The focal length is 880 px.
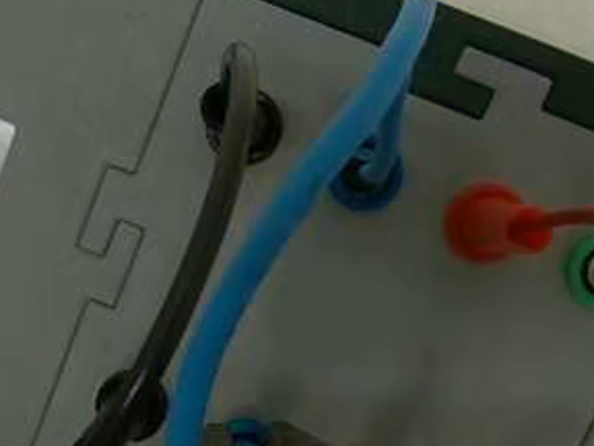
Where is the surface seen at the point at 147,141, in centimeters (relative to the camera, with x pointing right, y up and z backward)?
(-2.8, 1.5, -16.2)

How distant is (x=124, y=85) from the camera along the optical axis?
0.161m

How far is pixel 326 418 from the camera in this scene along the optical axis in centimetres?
16.3

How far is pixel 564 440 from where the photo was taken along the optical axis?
0.162 metres

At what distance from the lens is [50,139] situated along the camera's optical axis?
162mm

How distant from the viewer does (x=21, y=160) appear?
0.163 metres

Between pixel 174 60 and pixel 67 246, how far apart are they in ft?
0.131

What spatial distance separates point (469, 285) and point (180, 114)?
0.198ft

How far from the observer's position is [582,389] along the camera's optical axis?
0.529 ft

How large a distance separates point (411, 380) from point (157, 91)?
0.070 metres

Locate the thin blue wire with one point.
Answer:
(219, 306)

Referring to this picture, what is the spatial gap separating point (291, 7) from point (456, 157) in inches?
1.54

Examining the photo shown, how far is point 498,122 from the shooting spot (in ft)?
0.523

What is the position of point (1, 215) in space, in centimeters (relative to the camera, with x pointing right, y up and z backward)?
(-5.7, 0.1, -16.4)

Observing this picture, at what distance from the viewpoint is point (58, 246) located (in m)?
0.163
